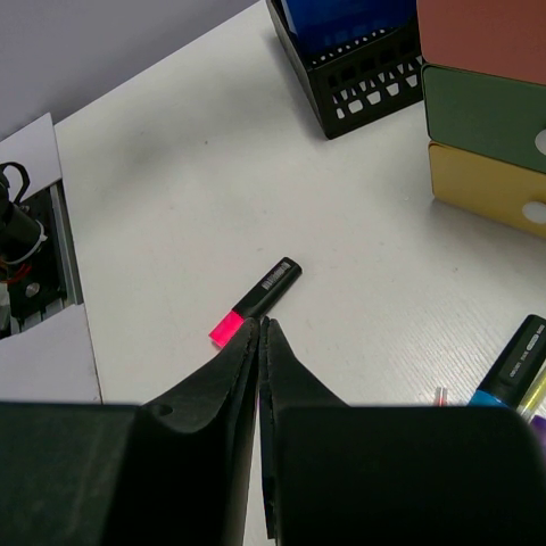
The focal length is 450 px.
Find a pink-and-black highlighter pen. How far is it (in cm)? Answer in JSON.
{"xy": [269, 290], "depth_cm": 41.1}
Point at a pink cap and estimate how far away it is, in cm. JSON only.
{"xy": [223, 327], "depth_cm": 40.7}
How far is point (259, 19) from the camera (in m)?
0.68
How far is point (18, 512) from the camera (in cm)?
2.9
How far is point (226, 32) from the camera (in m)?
0.70
